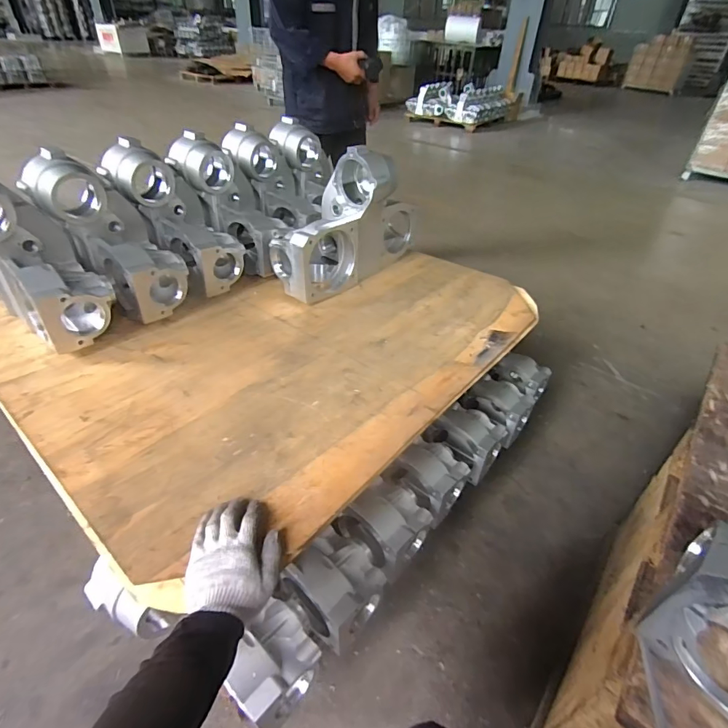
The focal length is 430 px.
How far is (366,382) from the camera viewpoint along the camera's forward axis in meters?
0.844

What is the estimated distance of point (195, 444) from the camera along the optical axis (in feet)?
2.342

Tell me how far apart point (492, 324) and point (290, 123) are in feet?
2.678

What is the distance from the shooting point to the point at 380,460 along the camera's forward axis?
695 millimetres

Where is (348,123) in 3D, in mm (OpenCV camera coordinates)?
(-65, -996, 1779)

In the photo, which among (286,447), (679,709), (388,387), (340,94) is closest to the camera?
(679,709)

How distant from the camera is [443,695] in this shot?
85.9 cm

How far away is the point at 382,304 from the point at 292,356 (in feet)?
1.002

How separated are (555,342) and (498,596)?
1.075 metres

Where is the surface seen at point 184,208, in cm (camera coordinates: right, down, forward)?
(-44.2, -38.3, 105.5)

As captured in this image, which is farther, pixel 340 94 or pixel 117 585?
pixel 340 94

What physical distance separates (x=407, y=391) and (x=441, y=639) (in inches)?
22.44

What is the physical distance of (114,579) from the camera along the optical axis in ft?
1.865

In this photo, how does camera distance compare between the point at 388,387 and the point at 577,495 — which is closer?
the point at 388,387

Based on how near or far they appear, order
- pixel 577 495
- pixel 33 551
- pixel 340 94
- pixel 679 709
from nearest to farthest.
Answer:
pixel 679 709
pixel 33 551
pixel 577 495
pixel 340 94

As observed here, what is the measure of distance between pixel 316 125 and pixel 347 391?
138.6cm

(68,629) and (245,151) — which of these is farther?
(245,151)

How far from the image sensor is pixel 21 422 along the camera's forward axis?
0.737m

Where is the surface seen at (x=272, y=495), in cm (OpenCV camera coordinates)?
(-13.8, 19.7, 64.5)

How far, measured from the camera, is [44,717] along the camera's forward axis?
78.0cm

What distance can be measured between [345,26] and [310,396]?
1.491m

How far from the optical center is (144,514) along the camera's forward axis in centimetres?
61.5

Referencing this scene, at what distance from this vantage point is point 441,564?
107.2 cm
